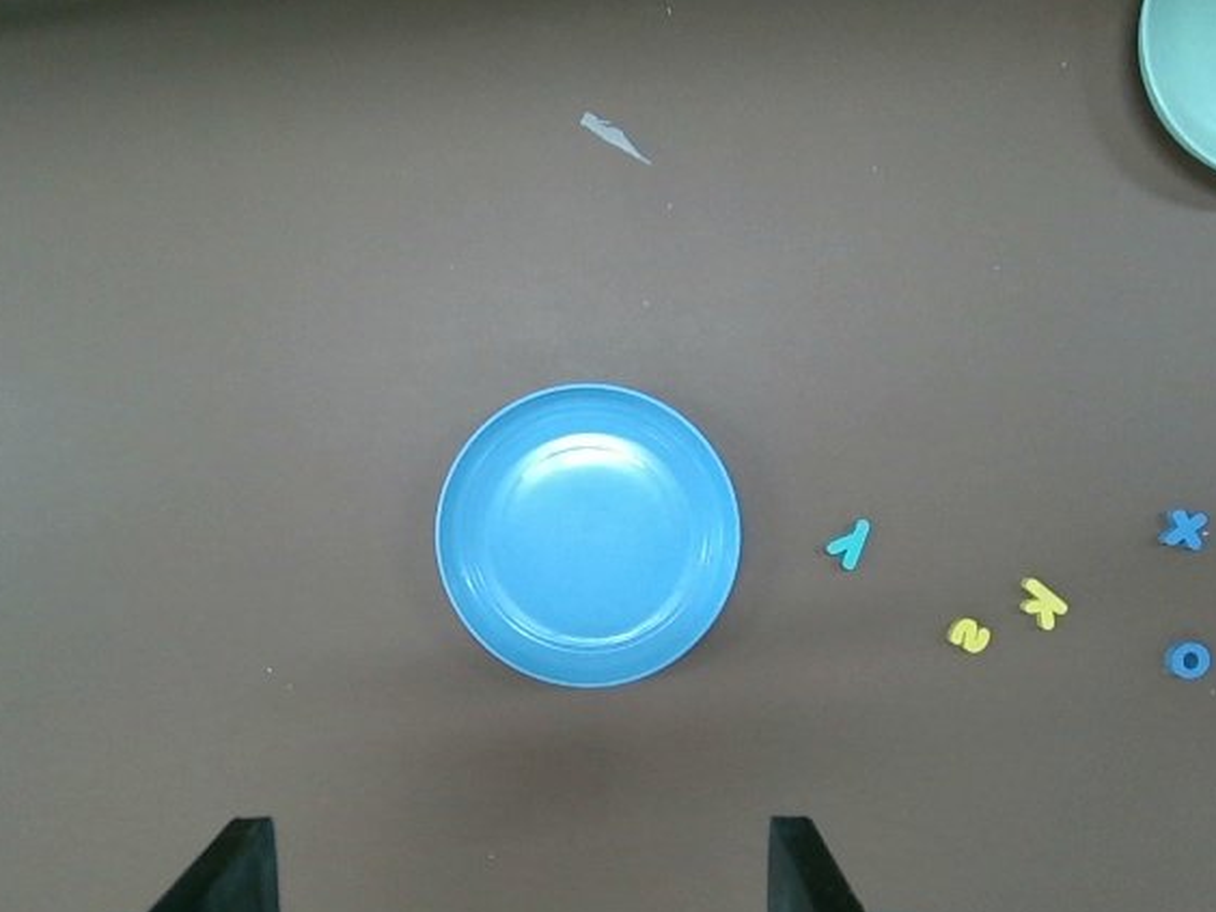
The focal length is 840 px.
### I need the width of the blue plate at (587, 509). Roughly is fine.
20 cm

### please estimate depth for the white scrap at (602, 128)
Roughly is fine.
55 cm

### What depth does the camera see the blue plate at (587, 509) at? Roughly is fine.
56 cm

